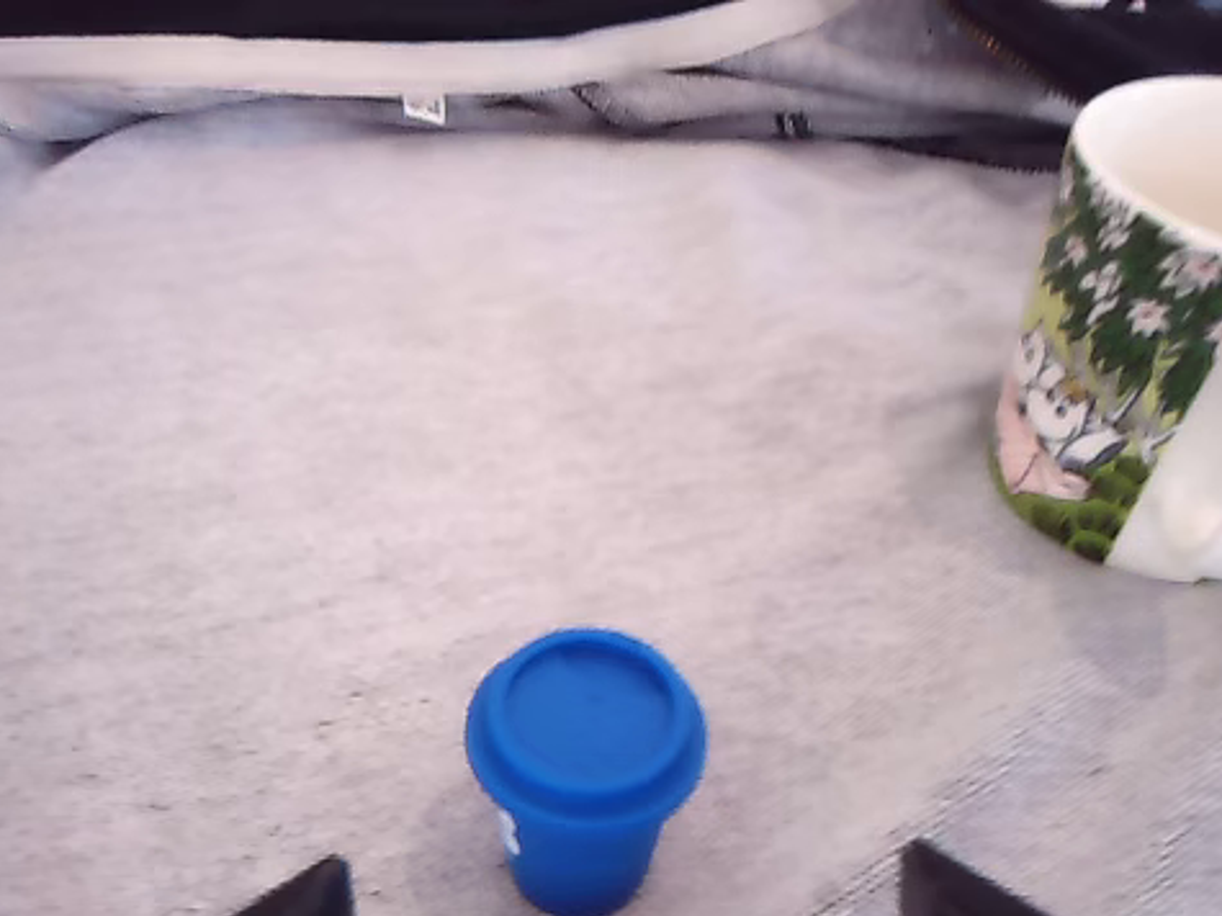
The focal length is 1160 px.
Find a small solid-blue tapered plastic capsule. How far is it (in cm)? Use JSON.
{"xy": [587, 770], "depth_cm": 16.5}
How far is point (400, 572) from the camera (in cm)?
24.5
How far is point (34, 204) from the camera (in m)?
0.344
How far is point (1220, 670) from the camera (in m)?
0.232
